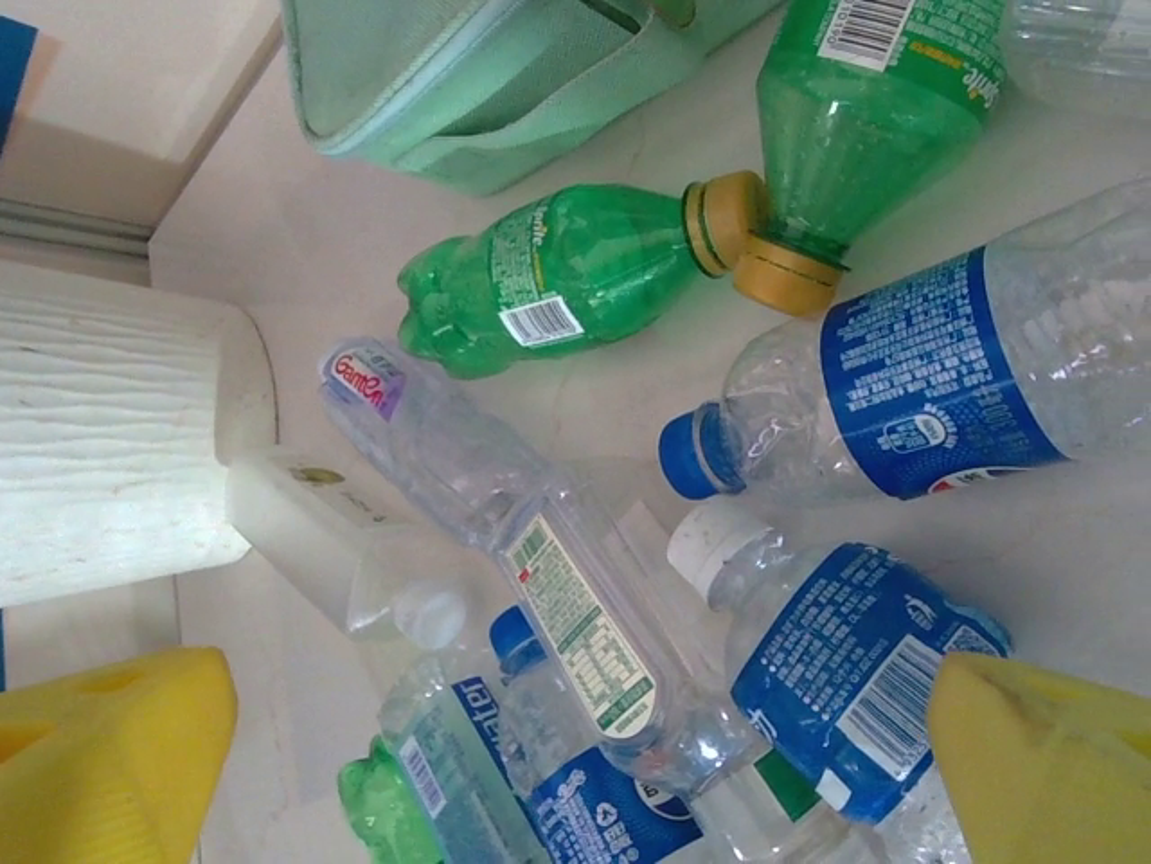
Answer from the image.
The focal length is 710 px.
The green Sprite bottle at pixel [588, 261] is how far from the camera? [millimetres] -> Its depth is about 240 millimetres.
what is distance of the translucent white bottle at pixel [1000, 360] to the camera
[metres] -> Estimated at 0.149 metres.
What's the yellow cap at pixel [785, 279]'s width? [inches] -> Something like 0.6 inches.
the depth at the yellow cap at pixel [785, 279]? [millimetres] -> Roughly 201 millimetres from the viewpoint.
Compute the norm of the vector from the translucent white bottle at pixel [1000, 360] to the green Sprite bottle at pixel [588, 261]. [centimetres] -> It comes to 13.2 centimetres.
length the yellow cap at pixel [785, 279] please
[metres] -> It's 0.028 metres long.
